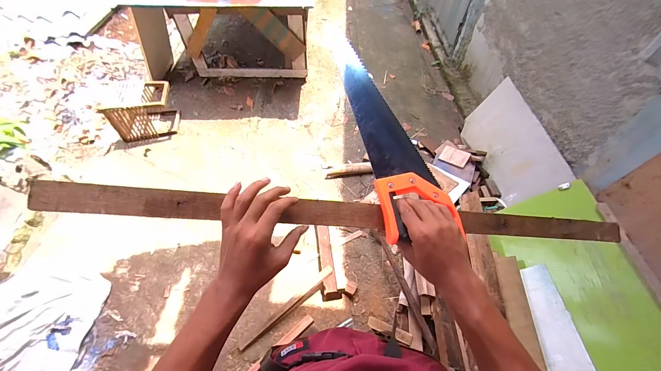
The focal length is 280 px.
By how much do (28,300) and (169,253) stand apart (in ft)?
1.844

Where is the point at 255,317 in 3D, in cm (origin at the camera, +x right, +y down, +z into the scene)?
(-35.4, 62.3, 131.1)

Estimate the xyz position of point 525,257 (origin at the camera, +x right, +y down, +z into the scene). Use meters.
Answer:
(0.866, 0.319, 1.235)

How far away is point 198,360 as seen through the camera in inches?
12.12

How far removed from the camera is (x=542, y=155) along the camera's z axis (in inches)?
57.19

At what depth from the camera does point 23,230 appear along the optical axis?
144.0cm

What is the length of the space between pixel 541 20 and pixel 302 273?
1.821m

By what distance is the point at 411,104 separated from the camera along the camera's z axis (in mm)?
2208

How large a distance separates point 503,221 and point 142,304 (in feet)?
5.173

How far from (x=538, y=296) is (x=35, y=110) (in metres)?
3.223

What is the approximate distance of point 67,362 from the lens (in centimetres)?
117.9

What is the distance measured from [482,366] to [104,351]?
5.084ft

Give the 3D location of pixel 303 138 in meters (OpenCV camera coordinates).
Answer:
(-0.198, -0.344, 2.033)

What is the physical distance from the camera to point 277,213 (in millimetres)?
346

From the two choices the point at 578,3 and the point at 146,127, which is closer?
the point at 578,3

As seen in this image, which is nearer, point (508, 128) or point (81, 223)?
point (81, 223)

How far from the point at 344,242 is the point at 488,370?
120.2 centimetres

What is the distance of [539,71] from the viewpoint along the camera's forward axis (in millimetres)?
1492

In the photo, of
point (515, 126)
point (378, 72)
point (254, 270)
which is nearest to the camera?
point (254, 270)

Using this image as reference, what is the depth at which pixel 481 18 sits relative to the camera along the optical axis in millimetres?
2047

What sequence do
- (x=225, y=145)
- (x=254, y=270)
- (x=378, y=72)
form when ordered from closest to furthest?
(x=254, y=270)
(x=225, y=145)
(x=378, y=72)

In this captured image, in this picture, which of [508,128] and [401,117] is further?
[401,117]

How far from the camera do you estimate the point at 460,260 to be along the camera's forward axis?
0.377m
